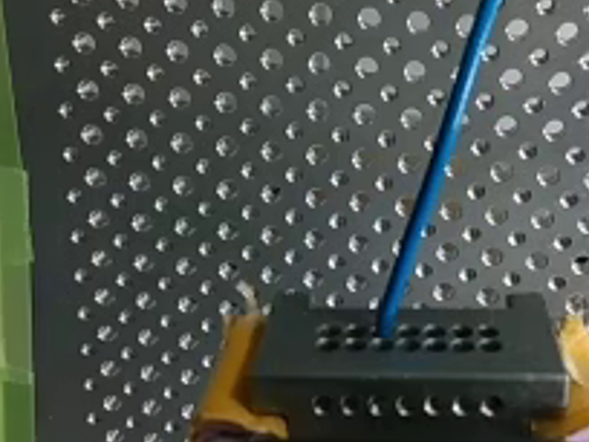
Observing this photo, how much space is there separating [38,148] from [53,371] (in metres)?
0.117

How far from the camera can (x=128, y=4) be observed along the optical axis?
1.214 feet

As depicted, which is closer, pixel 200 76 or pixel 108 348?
pixel 200 76

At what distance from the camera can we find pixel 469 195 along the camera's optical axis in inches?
14.59

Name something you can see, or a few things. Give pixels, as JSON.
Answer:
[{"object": "black connector", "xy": [408, 356]}]

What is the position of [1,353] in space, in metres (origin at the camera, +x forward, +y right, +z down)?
(0.452, -0.144, 0.066)

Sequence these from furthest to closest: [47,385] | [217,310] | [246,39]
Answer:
[47,385]
[217,310]
[246,39]

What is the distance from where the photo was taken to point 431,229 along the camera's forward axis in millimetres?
380

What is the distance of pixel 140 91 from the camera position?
15.09 inches

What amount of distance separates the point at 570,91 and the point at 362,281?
126 mm

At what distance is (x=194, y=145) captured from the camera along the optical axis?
15.28 inches

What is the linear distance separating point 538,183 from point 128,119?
18.0 cm

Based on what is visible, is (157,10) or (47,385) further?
(47,385)

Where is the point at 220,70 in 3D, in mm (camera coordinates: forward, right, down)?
(373, -31, -63)

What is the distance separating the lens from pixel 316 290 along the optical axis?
1.324 feet

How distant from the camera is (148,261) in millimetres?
415

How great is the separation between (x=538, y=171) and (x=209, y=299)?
0.164 meters

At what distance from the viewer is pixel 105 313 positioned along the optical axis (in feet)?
1.412
